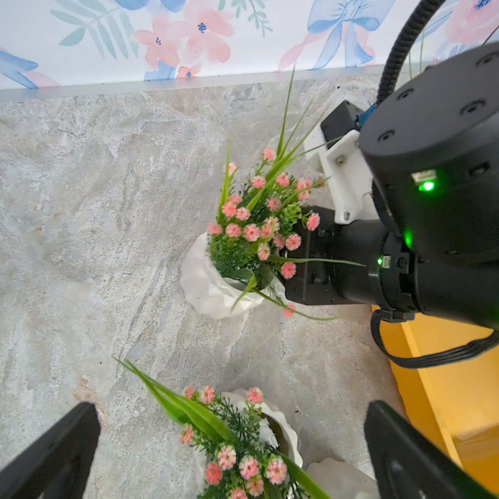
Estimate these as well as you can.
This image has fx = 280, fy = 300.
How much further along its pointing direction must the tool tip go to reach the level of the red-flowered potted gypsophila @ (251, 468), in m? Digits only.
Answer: 0.027
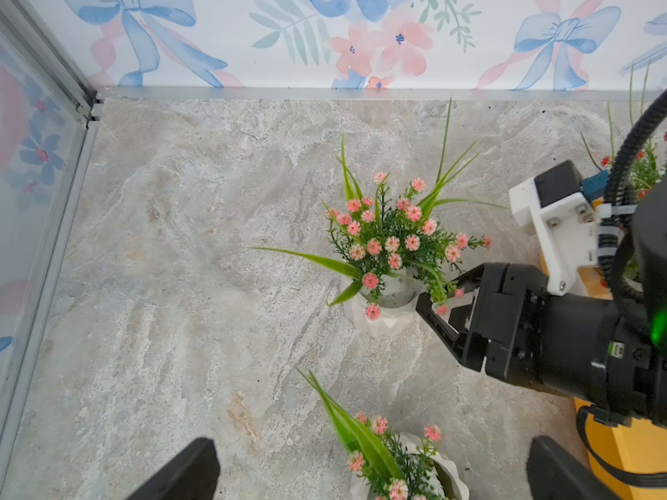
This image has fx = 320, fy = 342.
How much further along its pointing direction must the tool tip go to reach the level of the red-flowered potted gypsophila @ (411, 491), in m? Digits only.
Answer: 0.046
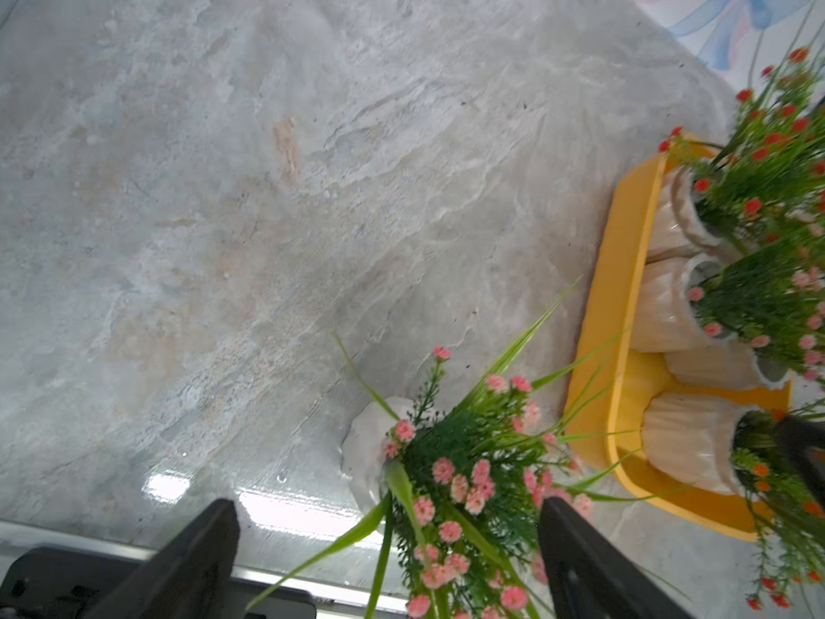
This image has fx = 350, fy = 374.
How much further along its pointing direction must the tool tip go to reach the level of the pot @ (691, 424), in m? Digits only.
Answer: 0.204
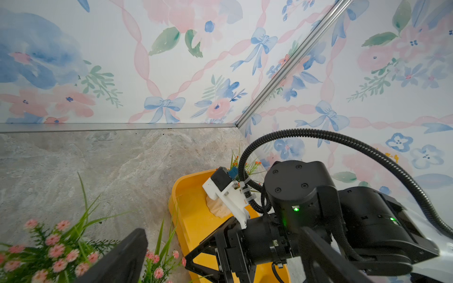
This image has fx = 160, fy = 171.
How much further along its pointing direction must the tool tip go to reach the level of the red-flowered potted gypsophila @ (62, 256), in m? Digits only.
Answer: 0.030
